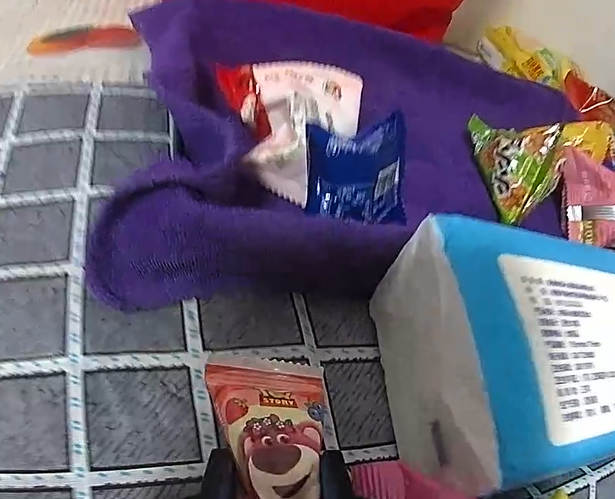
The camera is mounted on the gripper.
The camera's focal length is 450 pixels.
The distance from the surface at <607, 390> to the blue tissue pack @ <557, 340> is 3 cm.
The camera sees the blue tissue pack @ <557, 340> at a depth of 13 cm.
The estimated distance from the surface at <481, 282> to the purple towel @ <209, 209> is 9 cm.
From where the picture was taken, the purple towel @ <209, 209> is about 14 cm away.
